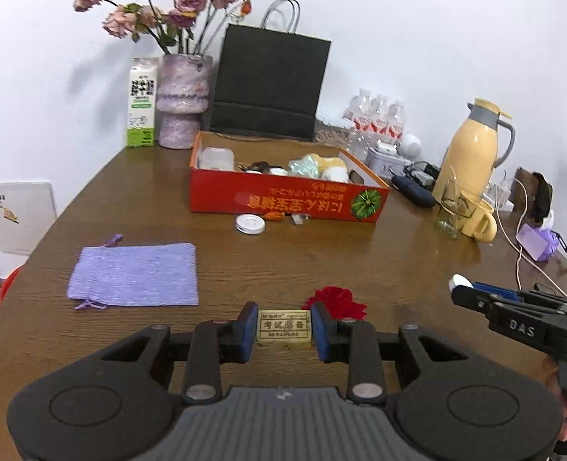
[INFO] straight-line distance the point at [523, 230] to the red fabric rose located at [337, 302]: 684 mm
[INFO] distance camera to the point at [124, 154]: 586 mm
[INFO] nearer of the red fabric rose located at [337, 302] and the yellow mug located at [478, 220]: the red fabric rose
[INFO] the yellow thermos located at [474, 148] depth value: 569 mm
